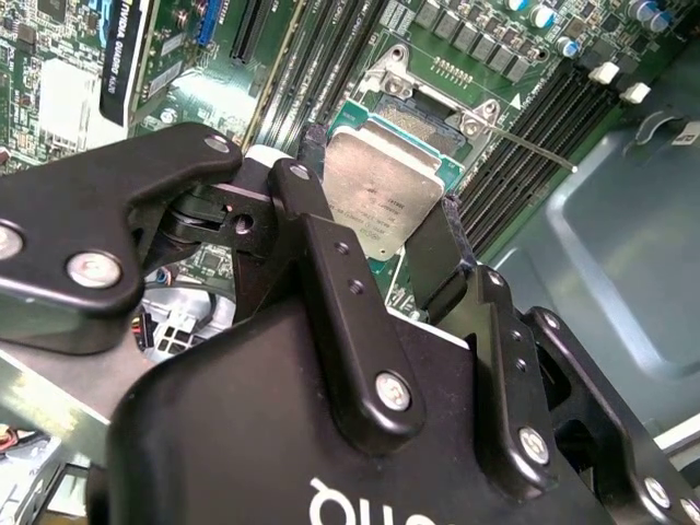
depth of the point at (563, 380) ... 11 cm
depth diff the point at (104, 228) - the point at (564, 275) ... -16 cm
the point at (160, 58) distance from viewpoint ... 16 cm
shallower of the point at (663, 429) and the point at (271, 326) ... the point at (271, 326)
